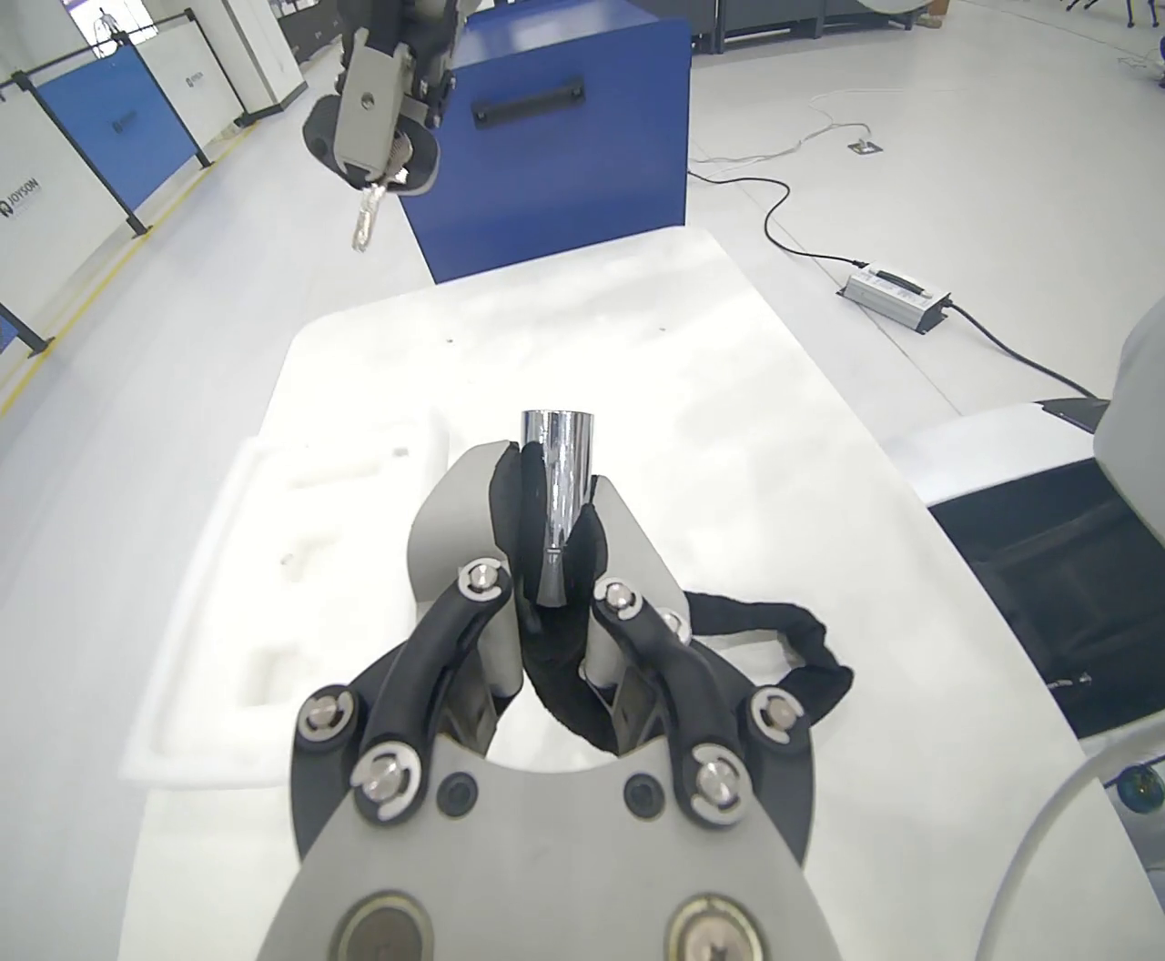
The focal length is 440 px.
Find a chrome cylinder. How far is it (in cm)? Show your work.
Position in the image: (559, 456)
Edges: (557, 409), (557, 605)
Span in the image = 605 − 409 = 196 px
True span ≈ 4.8 cm
Depth = focal length × true span ÷ span in the image = 440 × 4.8 ÷ 196 = 10.8 cm
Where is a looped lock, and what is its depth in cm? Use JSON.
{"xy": [823, 662], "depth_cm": 26.2}
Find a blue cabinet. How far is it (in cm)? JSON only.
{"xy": [566, 136], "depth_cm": 54.8}
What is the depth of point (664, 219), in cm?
64.7
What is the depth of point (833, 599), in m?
0.29
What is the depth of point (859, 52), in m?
2.69
